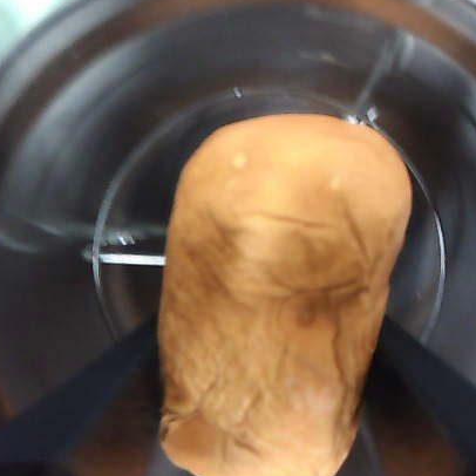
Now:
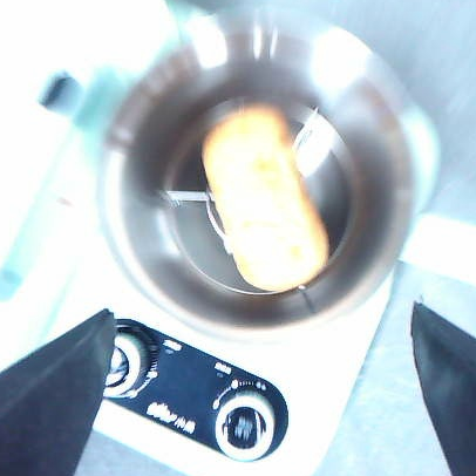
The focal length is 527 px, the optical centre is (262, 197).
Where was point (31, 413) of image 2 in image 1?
on the gripper
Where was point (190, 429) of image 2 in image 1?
out of view
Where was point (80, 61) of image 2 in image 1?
out of view
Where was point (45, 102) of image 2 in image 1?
out of view
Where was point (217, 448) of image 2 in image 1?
out of view
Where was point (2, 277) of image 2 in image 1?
out of view
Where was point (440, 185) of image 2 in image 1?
out of view
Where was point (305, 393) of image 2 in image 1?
out of view
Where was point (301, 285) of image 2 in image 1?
out of view
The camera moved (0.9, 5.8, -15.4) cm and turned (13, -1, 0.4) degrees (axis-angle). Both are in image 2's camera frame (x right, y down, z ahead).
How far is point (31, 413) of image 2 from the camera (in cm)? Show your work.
In image 1: it moves with the camera, so can't triangulate
Depth: about 8.6 cm
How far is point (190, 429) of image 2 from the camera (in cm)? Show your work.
In image 1: out of view, so can't triangulate
Depth: about 31.9 cm
